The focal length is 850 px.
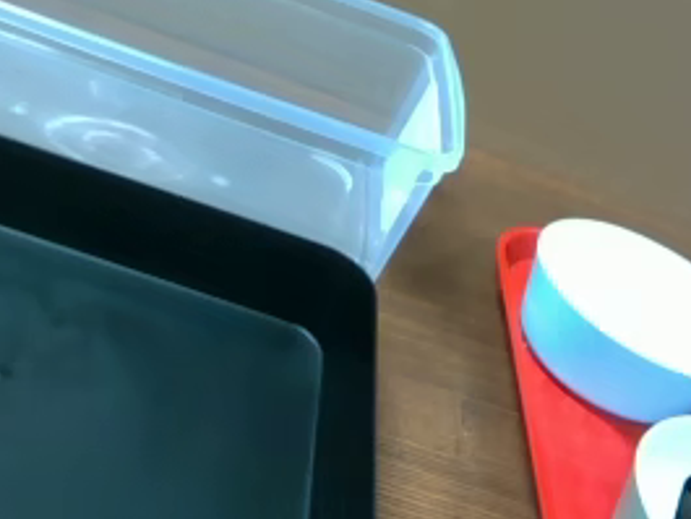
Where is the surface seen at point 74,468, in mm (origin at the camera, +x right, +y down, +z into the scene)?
(-94, 72, 289)

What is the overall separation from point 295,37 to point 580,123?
233mm

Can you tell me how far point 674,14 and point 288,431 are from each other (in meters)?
0.407

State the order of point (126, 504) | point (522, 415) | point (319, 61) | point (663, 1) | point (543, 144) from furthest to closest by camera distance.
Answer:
point (543, 144) > point (663, 1) > point (319, 61) > point (522, 415) > point (126, 504)

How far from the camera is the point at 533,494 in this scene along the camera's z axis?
0.371 meters

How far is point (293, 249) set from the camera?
37.7 cm

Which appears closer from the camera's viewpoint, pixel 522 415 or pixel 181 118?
pixel 181 118

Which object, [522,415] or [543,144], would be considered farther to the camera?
[543,144]

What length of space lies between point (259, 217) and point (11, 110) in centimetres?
12.0

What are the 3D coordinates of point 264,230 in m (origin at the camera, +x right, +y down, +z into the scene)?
(-0.036, -0.013, 0.373)

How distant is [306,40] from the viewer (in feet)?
1.644

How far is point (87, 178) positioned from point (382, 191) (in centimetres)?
12.8

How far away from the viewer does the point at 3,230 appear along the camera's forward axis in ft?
1.209

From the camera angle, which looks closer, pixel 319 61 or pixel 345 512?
pixel 345 512

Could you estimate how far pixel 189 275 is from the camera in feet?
1.254

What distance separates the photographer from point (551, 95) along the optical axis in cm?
60.9

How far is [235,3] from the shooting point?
492 millimetres

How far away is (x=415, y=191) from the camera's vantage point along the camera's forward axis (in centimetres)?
36.3

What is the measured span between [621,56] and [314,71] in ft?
0.733

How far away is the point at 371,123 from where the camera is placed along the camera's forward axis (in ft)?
1.732

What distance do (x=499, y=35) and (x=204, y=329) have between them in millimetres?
333

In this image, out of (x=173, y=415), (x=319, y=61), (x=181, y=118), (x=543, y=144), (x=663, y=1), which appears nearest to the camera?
(x=173, y=415)

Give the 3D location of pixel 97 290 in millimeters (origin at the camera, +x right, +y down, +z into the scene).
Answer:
(-108, 13, 361)
